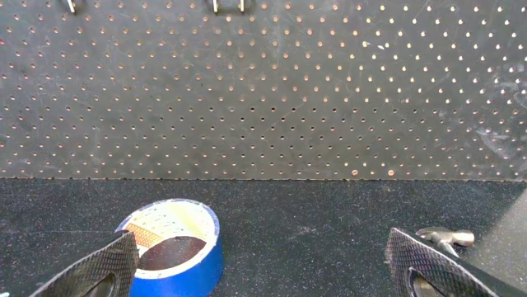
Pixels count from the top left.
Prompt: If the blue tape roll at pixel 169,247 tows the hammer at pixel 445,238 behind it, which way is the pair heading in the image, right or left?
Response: left

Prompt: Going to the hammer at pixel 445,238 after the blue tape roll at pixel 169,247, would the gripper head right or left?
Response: right

